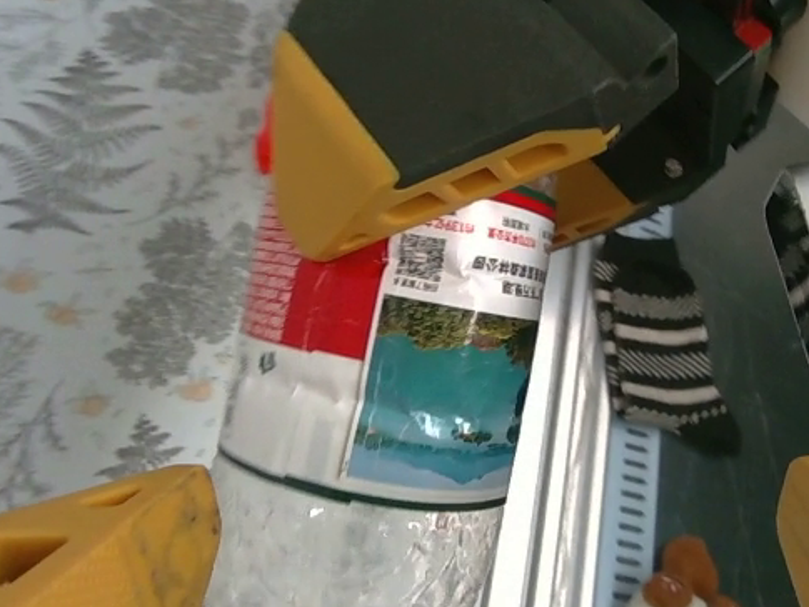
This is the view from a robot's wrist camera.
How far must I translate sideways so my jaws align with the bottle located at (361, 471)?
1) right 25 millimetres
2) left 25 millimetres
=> 2)
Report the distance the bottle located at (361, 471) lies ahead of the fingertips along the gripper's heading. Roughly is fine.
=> 23 millimetres
